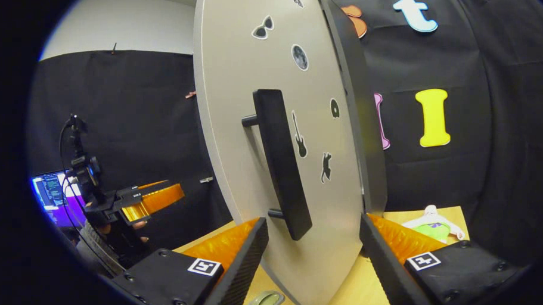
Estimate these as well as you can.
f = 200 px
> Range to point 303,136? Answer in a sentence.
I'd say 0.222 metres.
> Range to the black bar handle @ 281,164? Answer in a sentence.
I'd say 0.144 metres.
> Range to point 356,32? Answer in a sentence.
I'd say 0.494 metres.
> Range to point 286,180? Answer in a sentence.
I'd say 0.149 metres.
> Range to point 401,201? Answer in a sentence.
I'd say 0.794 metres.
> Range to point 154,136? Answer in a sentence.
I'd say 1.275 metres.
